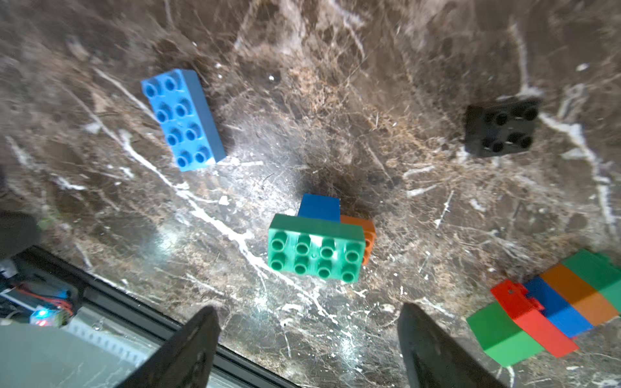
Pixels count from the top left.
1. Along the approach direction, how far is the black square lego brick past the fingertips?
3.2 in
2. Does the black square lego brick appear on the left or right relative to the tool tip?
right
